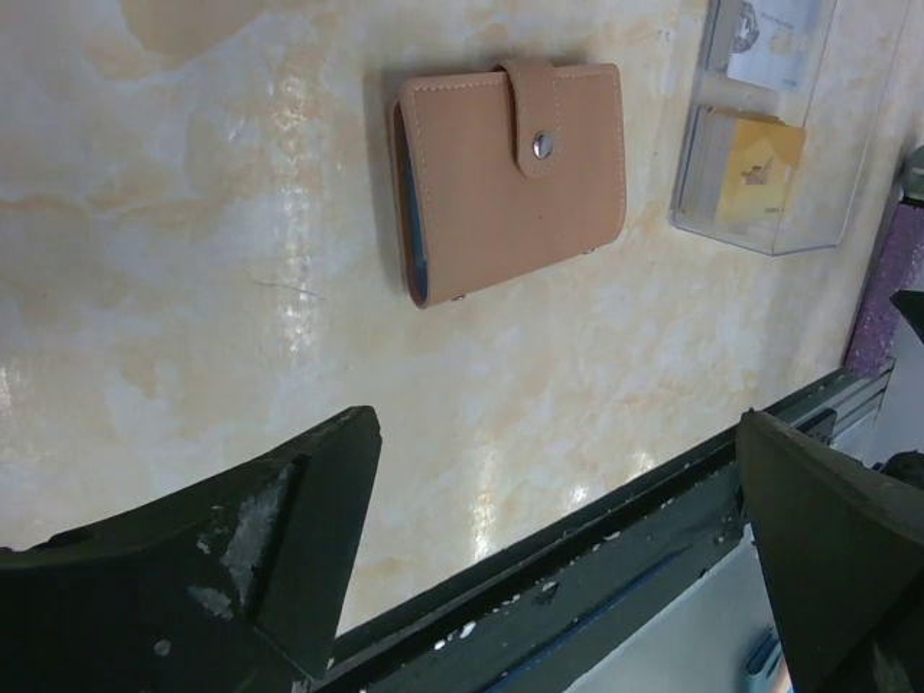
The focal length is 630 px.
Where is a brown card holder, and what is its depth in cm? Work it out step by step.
Location: (506, 137)
Endpoints: (498, 71), (525, 271)
Size in the image = √((525 − 498)² + (271 − 71)²) = 202 px
True size ≈ 7.4 cm
Distance from the camera = focal length × true size ÷ size in the image = 630 × 7.4 ÷ 202 = 23.1 cm
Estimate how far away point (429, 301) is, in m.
0.23
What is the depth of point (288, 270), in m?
0.20
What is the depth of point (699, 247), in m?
0.38
